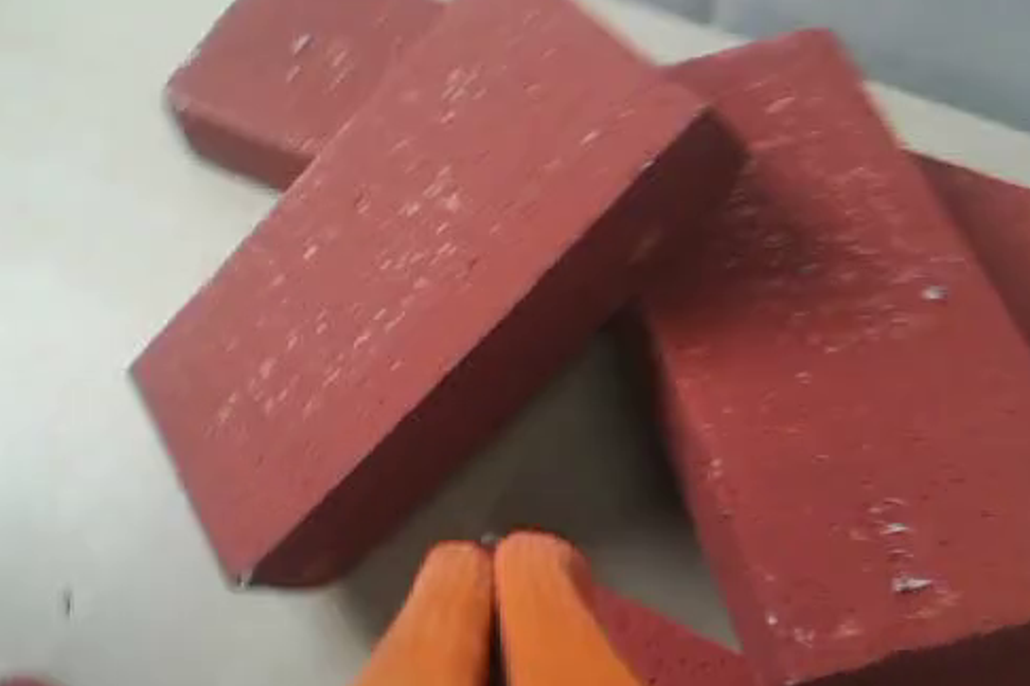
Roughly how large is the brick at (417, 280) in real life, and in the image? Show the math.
Actual span ≈ 22.5 cm
Edge pixels: (199, 514), (630, 53)
Apparent span = sqrt((630 - 199)^2 + (514 - 53)^2) = 631 px
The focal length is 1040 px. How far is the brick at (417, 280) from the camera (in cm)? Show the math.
Distance = focal length * actual span / apparent span = 1040 * 22.5 / 631 = 37.1 cm
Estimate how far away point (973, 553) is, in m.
0.319
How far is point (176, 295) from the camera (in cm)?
48.8
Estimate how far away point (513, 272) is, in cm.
34.7
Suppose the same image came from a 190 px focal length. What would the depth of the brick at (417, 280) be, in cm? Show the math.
Distance = focal length * actual span / apparent span = 190 * 22.5 / 631 = 6.8 cm
